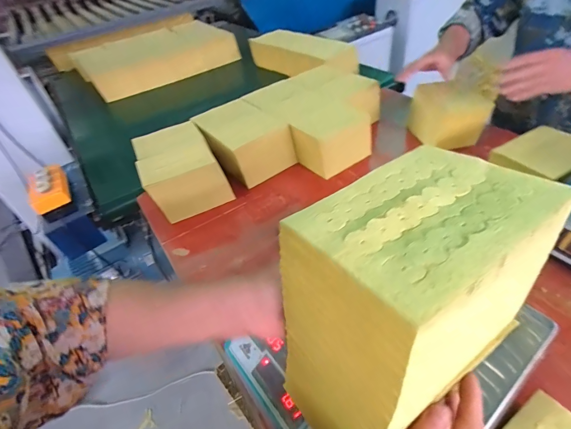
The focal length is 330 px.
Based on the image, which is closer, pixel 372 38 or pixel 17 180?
pixel 17 180

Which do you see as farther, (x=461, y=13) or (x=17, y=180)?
(x=17, y=180)

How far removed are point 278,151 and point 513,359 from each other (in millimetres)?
626

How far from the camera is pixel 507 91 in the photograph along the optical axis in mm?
690

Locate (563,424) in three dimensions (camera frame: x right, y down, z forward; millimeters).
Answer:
(295, 222, 345)

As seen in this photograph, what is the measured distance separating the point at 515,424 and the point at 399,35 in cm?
270.9

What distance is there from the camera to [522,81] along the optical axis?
0.674 meters

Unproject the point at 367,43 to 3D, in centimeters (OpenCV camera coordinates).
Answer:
(53.2, -111.0, 212.0)

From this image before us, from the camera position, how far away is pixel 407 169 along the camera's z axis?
0.265m

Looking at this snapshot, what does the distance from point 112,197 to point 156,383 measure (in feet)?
2.757

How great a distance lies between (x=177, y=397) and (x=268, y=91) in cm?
119.0

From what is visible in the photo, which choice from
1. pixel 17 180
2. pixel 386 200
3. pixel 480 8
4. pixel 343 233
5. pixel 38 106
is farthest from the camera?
pixel 17 180

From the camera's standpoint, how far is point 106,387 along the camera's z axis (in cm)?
126.9

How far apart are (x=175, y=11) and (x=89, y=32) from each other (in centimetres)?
55.8

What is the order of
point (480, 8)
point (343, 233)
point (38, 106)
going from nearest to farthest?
point (343, 233) < point (480, 8) < point (38, 106)

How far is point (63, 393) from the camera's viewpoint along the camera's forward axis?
319 mm

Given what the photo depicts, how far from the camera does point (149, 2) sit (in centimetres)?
190.3

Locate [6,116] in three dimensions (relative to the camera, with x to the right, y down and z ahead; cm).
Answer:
(-93.1, -32.4, 108.7)

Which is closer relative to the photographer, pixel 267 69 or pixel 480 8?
pixel 480 8

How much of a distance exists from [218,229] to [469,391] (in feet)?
1.755

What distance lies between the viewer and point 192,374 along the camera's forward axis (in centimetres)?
132.0

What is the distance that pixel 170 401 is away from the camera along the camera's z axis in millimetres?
1279

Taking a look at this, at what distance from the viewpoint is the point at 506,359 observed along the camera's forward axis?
363 mm
